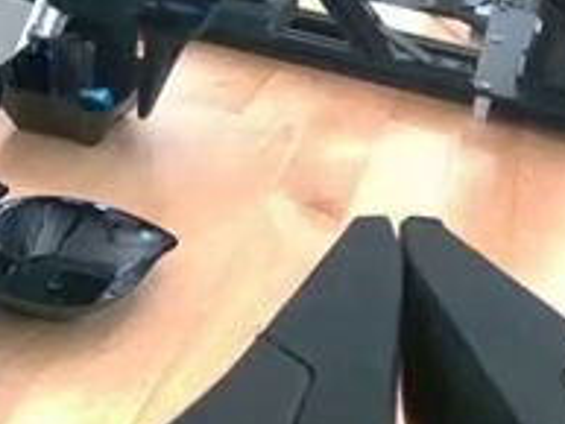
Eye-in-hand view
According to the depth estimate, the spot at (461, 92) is 65 centimeters from the camera.
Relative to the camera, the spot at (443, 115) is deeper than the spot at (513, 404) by 56 centimeters.
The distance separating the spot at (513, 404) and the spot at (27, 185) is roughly 46 centimeters.
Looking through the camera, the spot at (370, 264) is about 9 centimeters away.
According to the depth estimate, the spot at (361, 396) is 7 centimeters from the camera.
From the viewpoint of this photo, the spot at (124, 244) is 42 centimeters away.
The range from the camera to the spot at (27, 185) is 50 centimeters.
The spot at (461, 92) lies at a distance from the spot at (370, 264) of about 57 centimeters.
